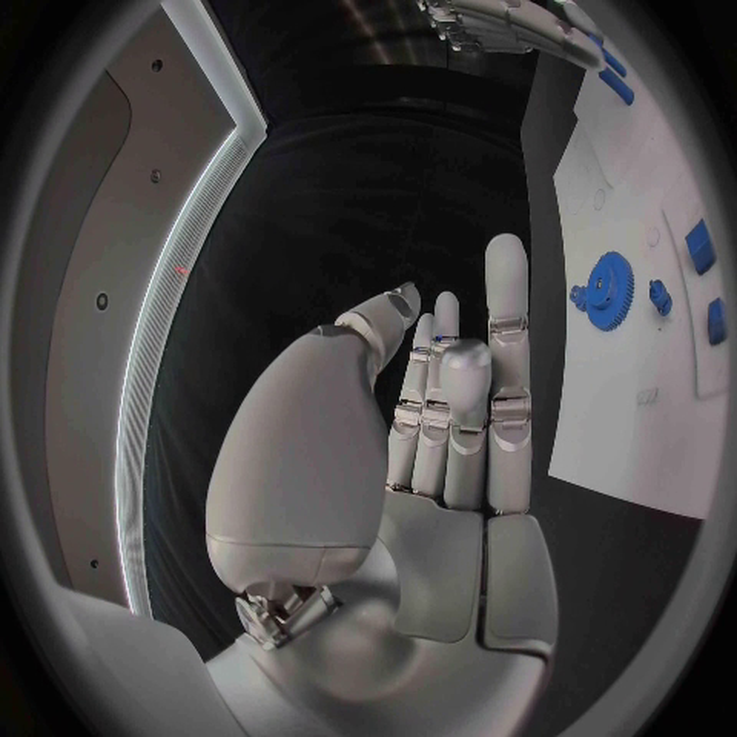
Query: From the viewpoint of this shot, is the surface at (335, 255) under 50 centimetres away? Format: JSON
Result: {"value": false}
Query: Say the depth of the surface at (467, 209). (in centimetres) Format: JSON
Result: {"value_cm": 56.6}
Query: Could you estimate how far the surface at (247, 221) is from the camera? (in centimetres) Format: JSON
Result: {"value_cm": 84.0}
